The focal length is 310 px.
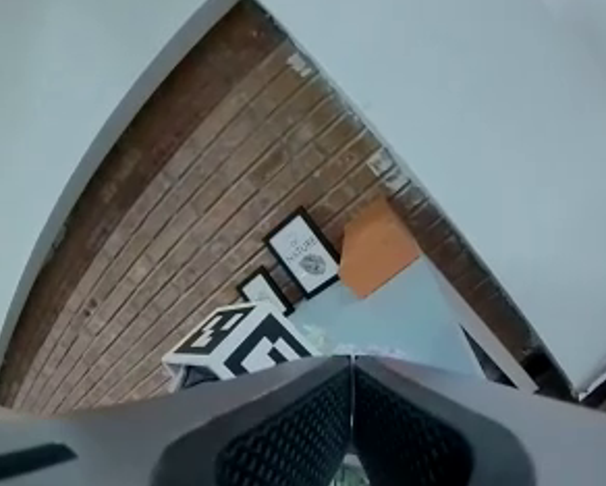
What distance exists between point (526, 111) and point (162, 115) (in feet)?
2.88

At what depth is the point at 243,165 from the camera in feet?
2.65

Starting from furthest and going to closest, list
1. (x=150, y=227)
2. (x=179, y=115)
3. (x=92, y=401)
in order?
(x=92, y=401)
(x=150, y=227)
(x=179, y=115)

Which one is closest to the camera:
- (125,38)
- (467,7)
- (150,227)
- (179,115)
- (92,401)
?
(467,7)

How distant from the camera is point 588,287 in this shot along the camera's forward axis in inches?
21.84

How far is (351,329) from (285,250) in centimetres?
33.4

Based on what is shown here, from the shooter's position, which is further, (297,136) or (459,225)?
(297,136)

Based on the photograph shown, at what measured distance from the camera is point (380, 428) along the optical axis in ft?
0.30

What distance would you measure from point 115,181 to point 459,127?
94.1 centimetres

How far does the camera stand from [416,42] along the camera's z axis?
1.497 feet

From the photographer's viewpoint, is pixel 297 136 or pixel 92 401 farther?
pixel 92 401

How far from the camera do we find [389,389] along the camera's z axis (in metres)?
0.09

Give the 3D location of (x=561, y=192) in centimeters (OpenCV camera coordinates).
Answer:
(51.6, -9.0, 49.5)

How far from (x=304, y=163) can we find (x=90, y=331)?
1.06 metres

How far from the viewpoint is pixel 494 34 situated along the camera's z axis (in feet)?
1.37

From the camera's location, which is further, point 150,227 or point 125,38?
point 150,227

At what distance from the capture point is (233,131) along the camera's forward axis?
2.562 feet

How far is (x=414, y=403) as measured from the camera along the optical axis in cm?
7.6

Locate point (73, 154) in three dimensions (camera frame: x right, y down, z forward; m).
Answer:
(-0.608, -0.211, 0.731)

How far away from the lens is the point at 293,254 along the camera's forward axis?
0.83 m

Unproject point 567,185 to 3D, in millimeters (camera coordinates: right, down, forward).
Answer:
(528, -102, 488)

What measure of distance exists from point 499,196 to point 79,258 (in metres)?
1.27

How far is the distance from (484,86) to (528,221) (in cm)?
28.6
